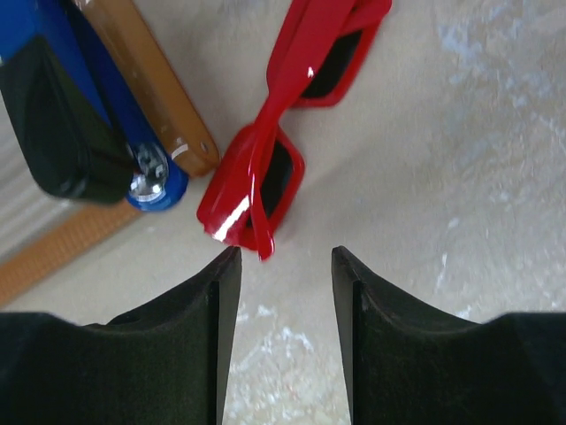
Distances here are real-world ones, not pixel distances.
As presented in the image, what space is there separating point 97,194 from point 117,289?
0.365 feet

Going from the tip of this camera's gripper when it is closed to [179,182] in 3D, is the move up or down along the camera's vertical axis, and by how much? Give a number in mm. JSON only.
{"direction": "up", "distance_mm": 32}

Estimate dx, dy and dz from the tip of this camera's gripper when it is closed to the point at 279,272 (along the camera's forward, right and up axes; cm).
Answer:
(5.0, -0.4, -1.6)

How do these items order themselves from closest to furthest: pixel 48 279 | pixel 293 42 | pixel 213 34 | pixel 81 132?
pixel 81 132, pixel 293 42, pixel 213 34, pixel 48 279

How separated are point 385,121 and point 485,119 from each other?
48 millimetres

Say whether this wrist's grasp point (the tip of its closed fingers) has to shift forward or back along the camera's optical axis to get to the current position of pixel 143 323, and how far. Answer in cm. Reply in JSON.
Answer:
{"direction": "back", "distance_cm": 8.1}

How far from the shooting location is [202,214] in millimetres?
186

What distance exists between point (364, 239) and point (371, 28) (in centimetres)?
10.6

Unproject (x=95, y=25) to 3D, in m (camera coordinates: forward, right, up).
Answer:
(0.152, -0.086, 0.085)

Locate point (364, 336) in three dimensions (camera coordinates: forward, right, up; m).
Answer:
(0.085, 0.019, -0.029)

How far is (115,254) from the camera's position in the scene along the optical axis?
0.716 feet

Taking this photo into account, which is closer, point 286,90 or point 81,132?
point 81,132

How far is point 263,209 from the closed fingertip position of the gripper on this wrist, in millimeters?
47

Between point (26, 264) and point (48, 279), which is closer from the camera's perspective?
point (26, 264)

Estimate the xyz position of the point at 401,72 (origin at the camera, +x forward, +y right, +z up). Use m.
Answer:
(0.173, 0.057, 0.073)

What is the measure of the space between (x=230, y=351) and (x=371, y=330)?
0.060 meters

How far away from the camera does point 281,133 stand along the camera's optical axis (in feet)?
0.602

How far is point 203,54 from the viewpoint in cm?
19.1

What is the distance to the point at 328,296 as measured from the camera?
0.196m

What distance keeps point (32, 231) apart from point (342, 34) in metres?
0.226

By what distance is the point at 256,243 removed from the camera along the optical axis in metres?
0.184

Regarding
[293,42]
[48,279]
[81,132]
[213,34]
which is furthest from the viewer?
[48,279]

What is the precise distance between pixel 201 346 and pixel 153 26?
0.613ft

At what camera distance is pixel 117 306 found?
8.79 inches

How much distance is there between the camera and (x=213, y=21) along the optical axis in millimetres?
187

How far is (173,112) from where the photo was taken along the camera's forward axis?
0.162 metres
